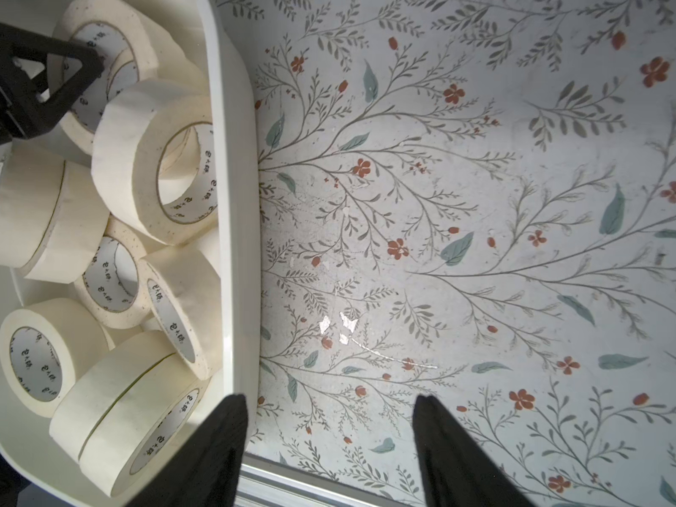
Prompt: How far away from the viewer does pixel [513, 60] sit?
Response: 218mm

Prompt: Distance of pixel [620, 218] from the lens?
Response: 218mm

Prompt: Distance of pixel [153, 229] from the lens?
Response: 210mm

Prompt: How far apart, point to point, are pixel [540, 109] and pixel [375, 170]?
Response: 131mm

